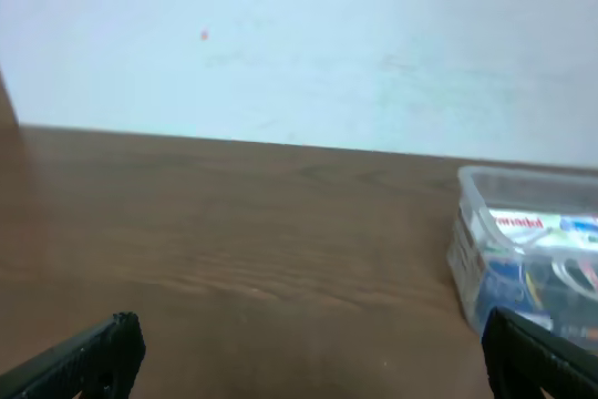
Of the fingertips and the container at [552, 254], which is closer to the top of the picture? the container at [552, 254]
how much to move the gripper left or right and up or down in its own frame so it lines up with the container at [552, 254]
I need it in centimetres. 17.2 to the right and 7.0 down
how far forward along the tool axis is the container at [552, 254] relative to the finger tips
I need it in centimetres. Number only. 13.5
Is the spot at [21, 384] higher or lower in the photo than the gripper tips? lower
